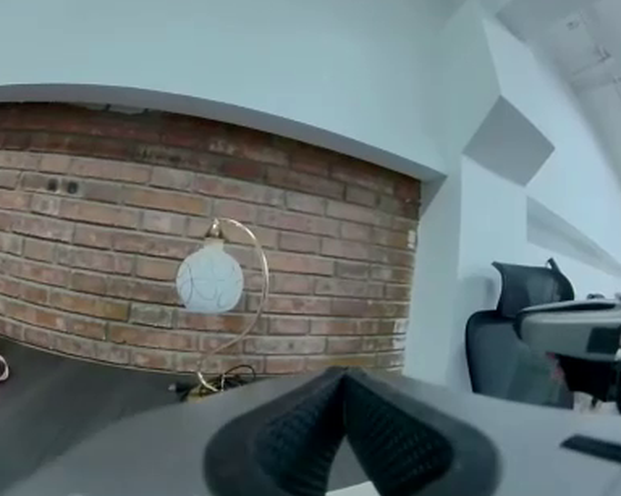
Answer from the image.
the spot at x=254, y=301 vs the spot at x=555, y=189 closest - the spot at x=254, y=301
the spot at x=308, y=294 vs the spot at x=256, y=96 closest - the spot at x=256, y=96
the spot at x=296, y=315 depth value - 685 mm
